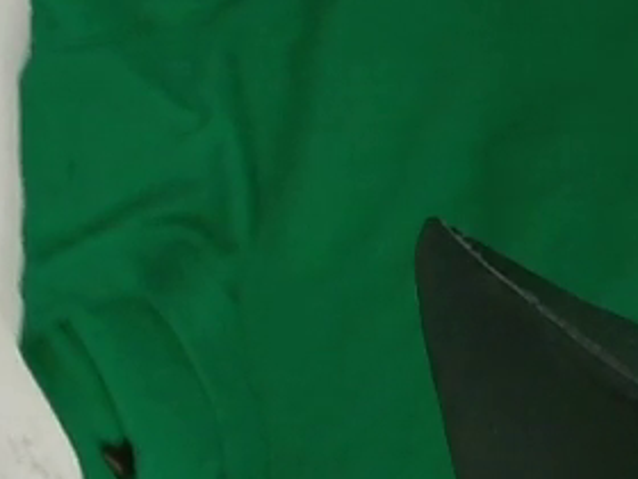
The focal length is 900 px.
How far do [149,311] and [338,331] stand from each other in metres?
0.078

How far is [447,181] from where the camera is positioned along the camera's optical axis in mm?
349

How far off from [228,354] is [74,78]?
0.421 feet

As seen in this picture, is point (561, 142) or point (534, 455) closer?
point (534, 455)

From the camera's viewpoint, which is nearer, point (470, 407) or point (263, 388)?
point (470, 407)

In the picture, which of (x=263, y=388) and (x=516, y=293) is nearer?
(x=516, y=293)

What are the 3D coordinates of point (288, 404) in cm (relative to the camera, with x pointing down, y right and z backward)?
(6.6, -1.4, -37.6)

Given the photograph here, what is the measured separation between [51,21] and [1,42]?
28 mm

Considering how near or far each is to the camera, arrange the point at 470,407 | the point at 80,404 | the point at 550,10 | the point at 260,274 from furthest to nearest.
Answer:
the point at 80,404
the point at 260,274
the point at 550,10
the point at 470,407

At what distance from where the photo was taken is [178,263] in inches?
14.21

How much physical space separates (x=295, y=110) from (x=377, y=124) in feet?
0.103

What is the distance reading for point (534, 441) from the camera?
108 millimetres

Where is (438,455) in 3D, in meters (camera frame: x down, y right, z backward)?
(0.084, 0.046, -0.379)

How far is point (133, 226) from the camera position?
357 millimetres

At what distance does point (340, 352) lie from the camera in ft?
1.212

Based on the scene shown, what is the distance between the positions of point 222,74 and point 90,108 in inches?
2.15

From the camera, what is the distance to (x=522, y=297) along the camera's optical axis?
0.373 feet

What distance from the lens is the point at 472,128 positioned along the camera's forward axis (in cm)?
34.2

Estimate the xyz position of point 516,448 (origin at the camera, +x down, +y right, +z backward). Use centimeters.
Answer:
(2.4, 2.3, -11.3)

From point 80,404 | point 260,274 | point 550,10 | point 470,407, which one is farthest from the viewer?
point 80,404

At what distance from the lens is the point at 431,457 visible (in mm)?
379

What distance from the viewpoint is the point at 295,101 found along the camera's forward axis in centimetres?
34.3

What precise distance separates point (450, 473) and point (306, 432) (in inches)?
2.30
